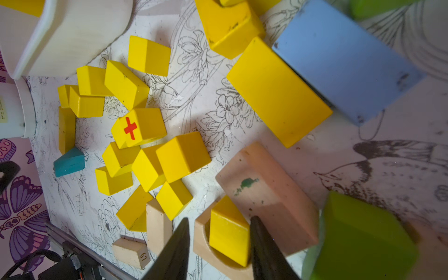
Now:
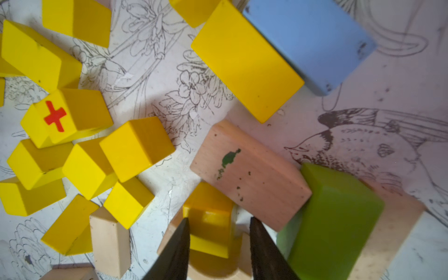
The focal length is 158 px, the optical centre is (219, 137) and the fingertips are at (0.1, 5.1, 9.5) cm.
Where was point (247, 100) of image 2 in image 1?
[273, 125]
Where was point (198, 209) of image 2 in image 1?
[223, 218]
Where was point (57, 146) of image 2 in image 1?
[130, 148]
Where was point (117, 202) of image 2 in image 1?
[165, 197]
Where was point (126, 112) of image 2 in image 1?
[176, 126]
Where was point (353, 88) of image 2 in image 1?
[399, 118]
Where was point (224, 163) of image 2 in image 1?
[243, 185]
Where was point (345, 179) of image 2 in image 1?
[379, 219]
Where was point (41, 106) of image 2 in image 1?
[123, 120]
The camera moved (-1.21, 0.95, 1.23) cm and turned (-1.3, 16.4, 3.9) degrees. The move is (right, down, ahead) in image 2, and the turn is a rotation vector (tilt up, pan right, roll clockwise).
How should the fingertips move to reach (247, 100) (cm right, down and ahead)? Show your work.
Same point in image 1: (273, 125)
Lens distortion: small
Corrected for the turn = (273, 125) rotated by (1.3, -16.4, -3.9) degrees = (225, 120)
Parallax in x = 225 - 247 = -22 px
Pixels from centre = 225 - 219 = 6 px
Depth = (focal length × move right - pixels from centre × move ahead) / parallax = (158 × (-1.21) - 6 × 1.23) / (-22) = (-191.18 - 7.38) / (-22) = -198.56 / (-22) = 9.0 cm
Right of the camera = (x - centre x) × depth / focal length = (247 - 219) × 9.0 / 158 = 1.6 cm
Down from the camera = (y - centre y) × depth / focal length = (100 - 137) × 9.0 / 158 = -2.1 cm
From the fingertips = (right, down, depth) - fingertips = (1.6, -2.1, 9.0) - (0.1, 5.1, 9.5) = (1.5, -7.2, -0.5) cm
Between the fingers? no
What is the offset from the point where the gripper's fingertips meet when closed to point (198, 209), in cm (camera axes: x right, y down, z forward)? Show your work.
Same point in image 1: (223, 218)
Lens distortion: small, but non-square pixels can throw off triangulation
Estimated depth ≈ 9.4 cm
Right of the camera ≈ -1.2 cm
Down from the camera ≈ 4.0 cm
From the fingertips = (right, down, depth) - fingertips = (-1.2, 4.0, 9.4) - (0.1, 5.1, 9.5) = (-1.3, -1.1, -0.1) cm
Between the fingers? maybe
